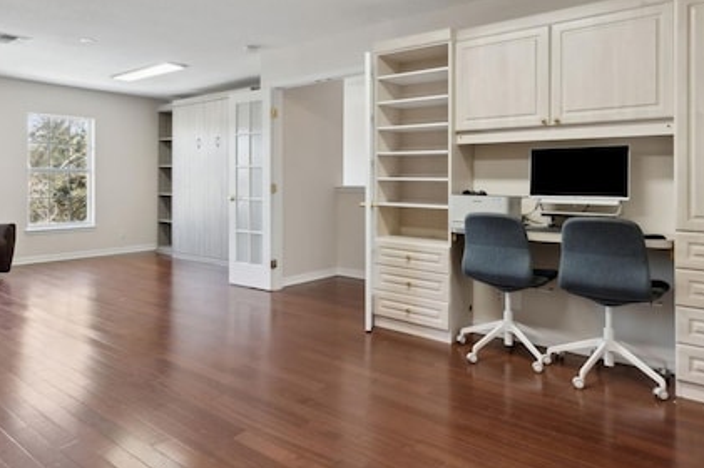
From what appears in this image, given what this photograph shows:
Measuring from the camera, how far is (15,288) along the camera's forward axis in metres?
5.35

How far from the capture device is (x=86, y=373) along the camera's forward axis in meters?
3.08

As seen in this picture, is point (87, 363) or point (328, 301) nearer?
point (87, 363)

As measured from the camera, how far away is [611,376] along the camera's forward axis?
3502 mm

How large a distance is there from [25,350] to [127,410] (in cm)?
139

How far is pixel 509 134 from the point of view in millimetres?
3753

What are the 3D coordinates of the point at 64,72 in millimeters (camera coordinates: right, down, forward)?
(-3816, -2135, 6158)

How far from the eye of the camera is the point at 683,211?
10.2ft

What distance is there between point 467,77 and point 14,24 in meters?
3.97

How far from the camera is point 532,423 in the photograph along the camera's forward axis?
9.14ft

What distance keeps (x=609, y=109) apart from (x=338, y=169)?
12.1ft

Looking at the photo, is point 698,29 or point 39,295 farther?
point 39,295

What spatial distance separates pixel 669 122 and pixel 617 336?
1440mm

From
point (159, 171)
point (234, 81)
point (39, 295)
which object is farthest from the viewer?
point (159, 171)

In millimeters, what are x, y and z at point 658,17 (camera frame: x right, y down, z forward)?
(1780, -1289, 3150)

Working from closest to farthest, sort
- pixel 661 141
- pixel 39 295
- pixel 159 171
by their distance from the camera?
pixel 661 141
pixel 39 295
pixel 159 171

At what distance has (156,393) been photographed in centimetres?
286

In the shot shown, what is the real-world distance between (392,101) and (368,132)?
0.32 meters

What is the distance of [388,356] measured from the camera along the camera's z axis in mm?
3688

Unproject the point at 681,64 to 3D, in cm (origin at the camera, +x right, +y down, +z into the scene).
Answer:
(182, -97, 304)

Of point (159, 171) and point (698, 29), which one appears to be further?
point (159, 171)

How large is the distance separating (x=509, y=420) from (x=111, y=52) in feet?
16.9

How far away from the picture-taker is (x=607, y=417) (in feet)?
9.56
